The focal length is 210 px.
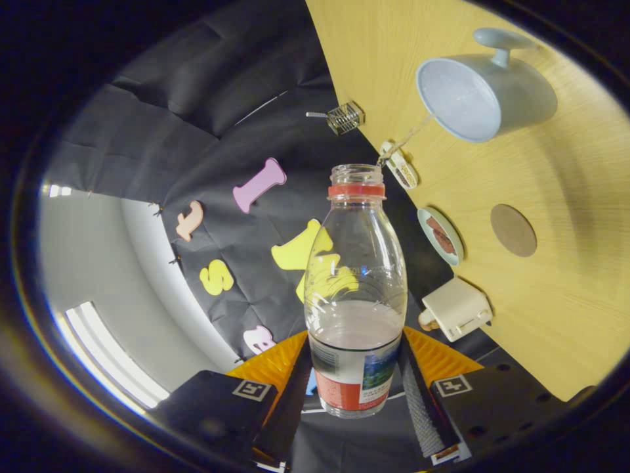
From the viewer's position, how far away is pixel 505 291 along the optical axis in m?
0.32

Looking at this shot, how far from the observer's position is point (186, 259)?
126.6 centimetres

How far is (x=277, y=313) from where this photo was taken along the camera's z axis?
100.5 centimetres

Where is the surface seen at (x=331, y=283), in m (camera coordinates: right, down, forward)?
(0.008, 0.026, 0.100)

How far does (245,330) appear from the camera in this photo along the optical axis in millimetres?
1119

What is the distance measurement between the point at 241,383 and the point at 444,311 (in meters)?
0.57

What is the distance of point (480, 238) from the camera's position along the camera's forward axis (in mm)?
340

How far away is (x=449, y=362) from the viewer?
0.07 meters

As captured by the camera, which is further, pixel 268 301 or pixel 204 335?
pixel 204 335

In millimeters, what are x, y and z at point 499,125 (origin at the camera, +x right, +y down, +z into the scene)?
(105, -81, 75)

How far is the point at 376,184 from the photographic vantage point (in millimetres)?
101

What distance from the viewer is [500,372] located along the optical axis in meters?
0.04

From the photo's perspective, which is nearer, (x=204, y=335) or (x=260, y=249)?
(x=260, y=249)

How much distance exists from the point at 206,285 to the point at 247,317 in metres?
0.37

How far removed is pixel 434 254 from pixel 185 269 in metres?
1.48

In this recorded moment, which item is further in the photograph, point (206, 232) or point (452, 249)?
point (206, 232)

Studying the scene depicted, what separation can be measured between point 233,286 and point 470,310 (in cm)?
110.3
